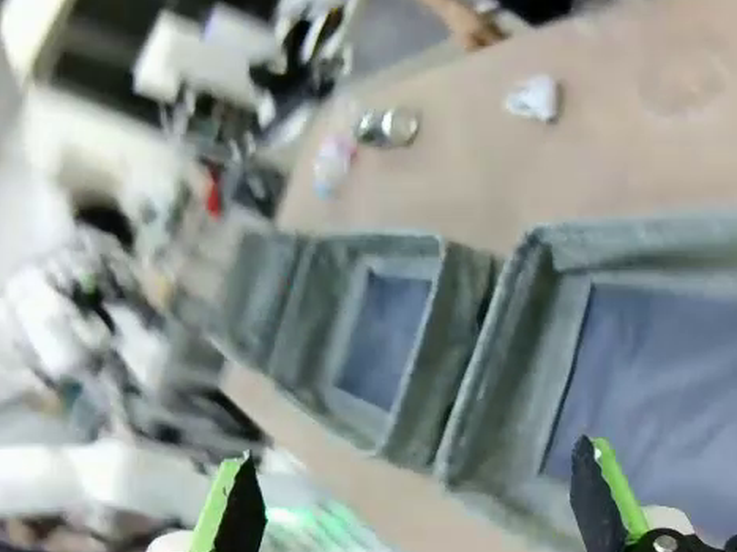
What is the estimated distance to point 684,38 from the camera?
436 millimetres

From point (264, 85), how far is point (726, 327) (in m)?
1.695

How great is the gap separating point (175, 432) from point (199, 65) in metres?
3.315

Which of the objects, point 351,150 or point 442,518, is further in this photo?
point 351,150

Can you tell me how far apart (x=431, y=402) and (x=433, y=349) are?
0.164 ft

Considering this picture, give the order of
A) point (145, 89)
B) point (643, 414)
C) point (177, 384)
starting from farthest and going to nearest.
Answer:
point (145, 89) > point (177, 384) > point (643, 414)

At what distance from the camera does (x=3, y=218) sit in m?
4.784

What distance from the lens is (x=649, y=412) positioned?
363 millimetres

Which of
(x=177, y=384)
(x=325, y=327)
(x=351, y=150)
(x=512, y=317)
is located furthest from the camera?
(x=177, y=384)

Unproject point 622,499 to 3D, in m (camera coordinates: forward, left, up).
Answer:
(0.101, -0.050, -0.044)

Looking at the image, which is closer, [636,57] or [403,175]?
[636,57]

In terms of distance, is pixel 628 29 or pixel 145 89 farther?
pixel 145 89

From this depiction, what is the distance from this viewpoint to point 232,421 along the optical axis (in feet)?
8.615

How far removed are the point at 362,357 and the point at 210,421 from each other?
202.1 cm

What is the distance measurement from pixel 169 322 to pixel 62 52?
409.0 cm

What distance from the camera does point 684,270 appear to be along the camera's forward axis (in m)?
0.363

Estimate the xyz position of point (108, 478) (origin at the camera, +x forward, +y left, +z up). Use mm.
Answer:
(814, 416, -314)

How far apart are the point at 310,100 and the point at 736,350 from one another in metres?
1.599

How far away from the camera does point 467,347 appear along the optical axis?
526 mm

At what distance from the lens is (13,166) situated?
4.814 meters

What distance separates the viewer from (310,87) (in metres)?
1.713

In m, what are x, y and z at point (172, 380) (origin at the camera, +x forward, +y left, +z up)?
(2.275, 0.812, -0.424)

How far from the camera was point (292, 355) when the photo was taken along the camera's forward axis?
2.429 ft
